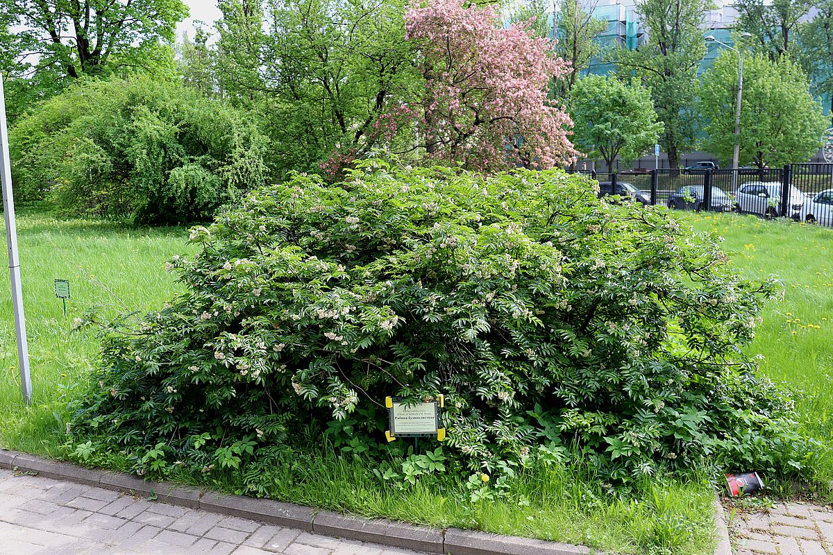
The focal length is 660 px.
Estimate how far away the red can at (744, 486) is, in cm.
421.5
